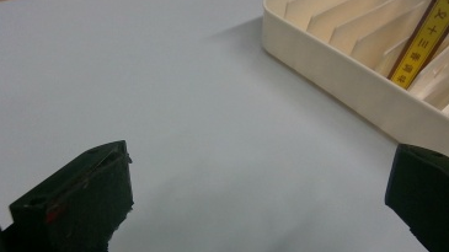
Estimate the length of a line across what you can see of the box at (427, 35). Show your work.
True span ~ 2.1 cm
Edges: (416, 28), (439, 43)
Apparent span = sqrt((439 - 416)**2 + (43 - 28)**2) = 27 px
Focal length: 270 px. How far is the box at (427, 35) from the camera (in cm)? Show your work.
Depth = focal length * true span / apparent span = 270 * 2.1 / 27 = 21.0 cm
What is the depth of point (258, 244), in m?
0.18
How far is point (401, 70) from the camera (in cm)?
23.7
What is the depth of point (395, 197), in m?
0.09
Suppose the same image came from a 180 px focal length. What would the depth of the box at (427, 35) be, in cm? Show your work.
Depth = focal length * true span / apparent span = 180 * 2.1 / 27 = 14.0 cm
